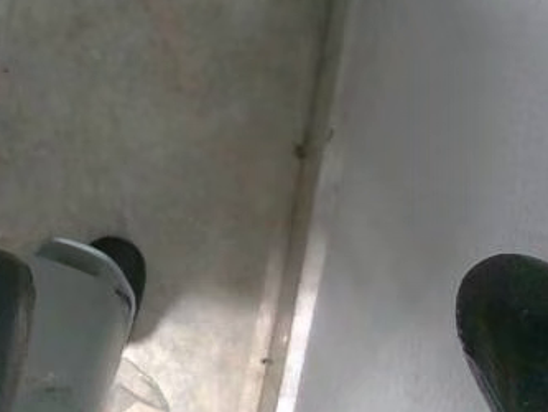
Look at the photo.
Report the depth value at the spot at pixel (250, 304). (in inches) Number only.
24.3
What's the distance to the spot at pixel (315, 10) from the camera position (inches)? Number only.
24.0
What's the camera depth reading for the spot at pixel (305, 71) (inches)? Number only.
24.1
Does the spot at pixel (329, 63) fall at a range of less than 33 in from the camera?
Yes
